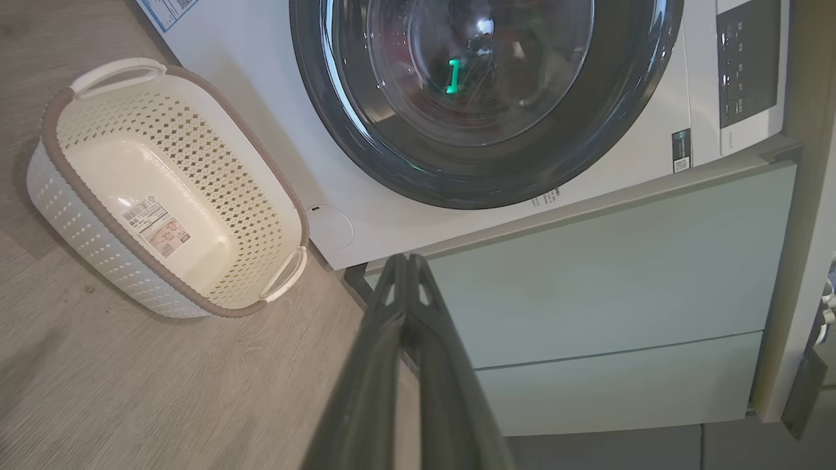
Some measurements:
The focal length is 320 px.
Question: What's the minimum gripper opening that fits around the cream perforated basket?
[A] 29.7 cm
[B] 86.8 cm
[C] 50.8 cm
Answer: [A] 29.7 cm

